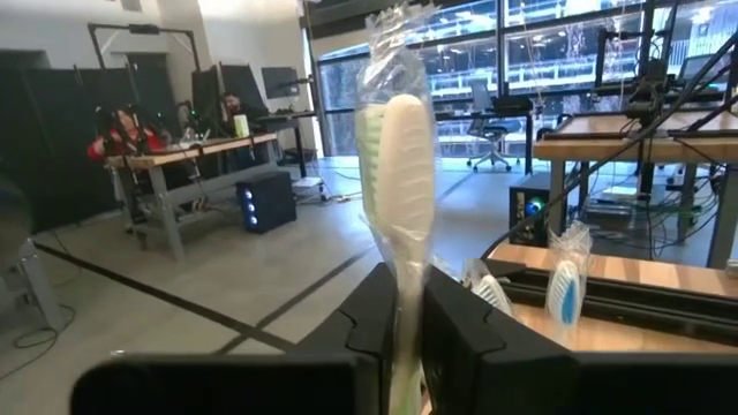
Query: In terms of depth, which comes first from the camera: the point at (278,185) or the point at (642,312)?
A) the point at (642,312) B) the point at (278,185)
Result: A) the point at (642,312)
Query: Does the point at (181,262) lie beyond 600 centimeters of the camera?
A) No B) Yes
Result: A) No
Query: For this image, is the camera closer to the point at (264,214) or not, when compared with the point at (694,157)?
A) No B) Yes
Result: A) No
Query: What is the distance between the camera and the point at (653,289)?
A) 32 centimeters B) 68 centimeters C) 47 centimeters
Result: C) 47 centimeters
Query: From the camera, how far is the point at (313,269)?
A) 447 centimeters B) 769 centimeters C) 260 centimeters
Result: C) 260 centimeters
